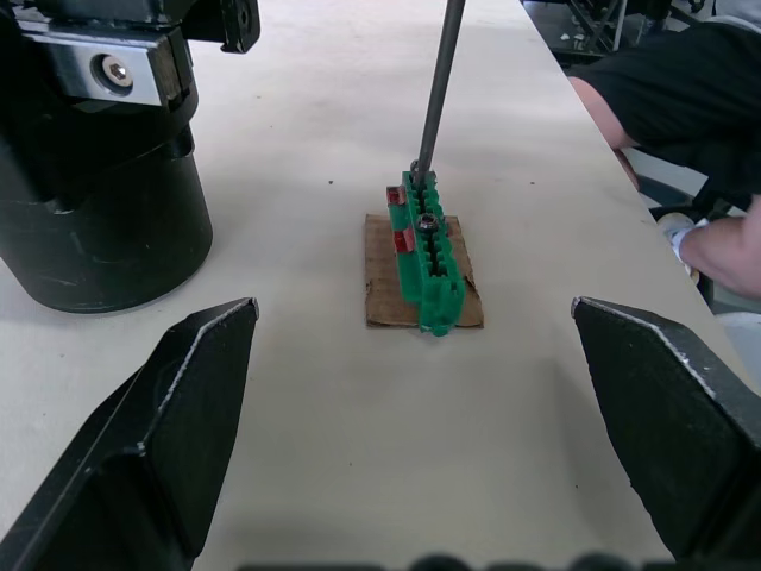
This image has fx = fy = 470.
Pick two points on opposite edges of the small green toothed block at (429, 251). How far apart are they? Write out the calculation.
Real span ≈ 1.4 cm
Edge pixels: (397, 261), (451, 246)
Span in pixels = √((451 − 397)² + (261 − 246)²) = 56 px
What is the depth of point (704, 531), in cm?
6.2
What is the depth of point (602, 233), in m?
0.144
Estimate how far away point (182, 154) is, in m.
0.100
